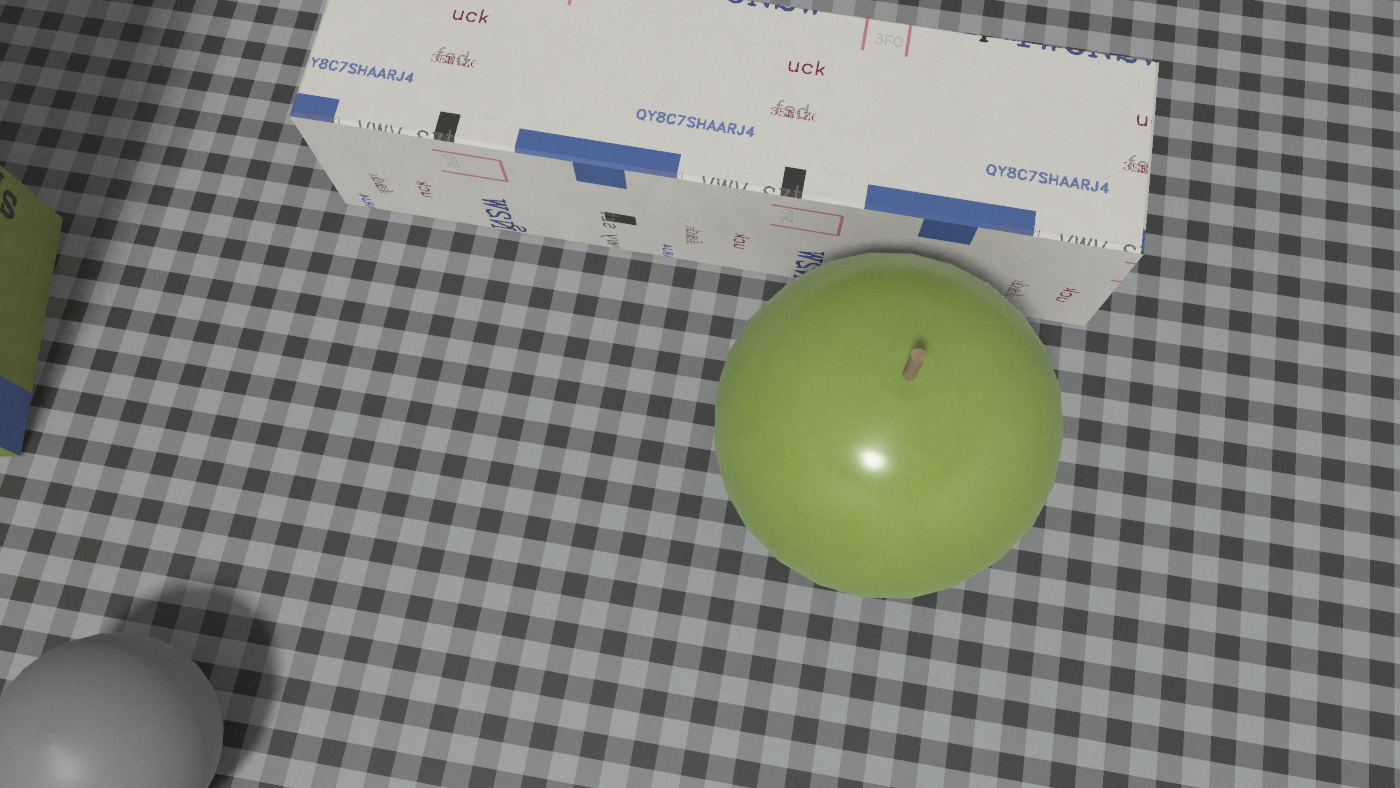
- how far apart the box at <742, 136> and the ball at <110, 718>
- ~0.167m
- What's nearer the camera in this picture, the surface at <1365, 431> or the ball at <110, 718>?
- the ball at <110, 718>
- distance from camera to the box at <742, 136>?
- ~0.252m
